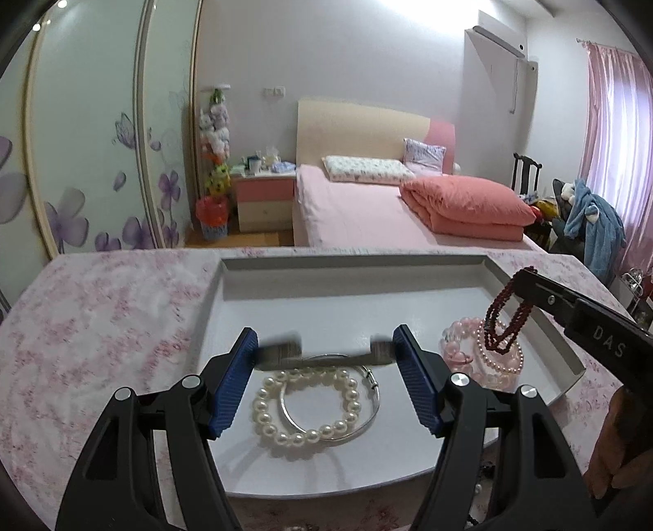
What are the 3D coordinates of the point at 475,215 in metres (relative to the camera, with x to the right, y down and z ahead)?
(0.721, -0.241, 1.057)

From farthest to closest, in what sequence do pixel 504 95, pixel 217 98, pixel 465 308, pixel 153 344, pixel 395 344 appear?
pixel 504 95, pixel 217 98, pixel 465 308, pixel 153 344, pixel 395 344

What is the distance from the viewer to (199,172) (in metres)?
1.825

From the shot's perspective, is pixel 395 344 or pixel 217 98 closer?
pixel 395 344

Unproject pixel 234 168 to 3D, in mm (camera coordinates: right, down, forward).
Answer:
(-719, -755, 1778)

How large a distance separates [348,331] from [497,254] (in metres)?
0.327

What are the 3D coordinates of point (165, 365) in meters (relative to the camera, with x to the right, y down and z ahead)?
(-0.131, 0.081, 0.163)

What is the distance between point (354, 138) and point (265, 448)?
214.9cm

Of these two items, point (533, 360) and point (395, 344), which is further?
point (533, 360)

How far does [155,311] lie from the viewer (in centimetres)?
21.1

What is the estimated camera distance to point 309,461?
4.69 inches

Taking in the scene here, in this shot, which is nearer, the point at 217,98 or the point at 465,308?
the point at 465,308

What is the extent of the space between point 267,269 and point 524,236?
1.655m

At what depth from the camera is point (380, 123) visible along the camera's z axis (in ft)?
6.117

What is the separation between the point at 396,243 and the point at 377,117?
4.619 ft

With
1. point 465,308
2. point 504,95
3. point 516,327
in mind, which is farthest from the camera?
point 504,95

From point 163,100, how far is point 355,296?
172.5 cm

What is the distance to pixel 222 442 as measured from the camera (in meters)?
0.122

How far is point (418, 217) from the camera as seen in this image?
128.6 centimetres

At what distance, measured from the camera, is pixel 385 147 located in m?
1.972

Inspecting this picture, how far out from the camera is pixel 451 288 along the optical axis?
0.278 meters

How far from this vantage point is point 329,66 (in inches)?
62.95

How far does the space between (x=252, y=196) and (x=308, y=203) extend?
65.9cm
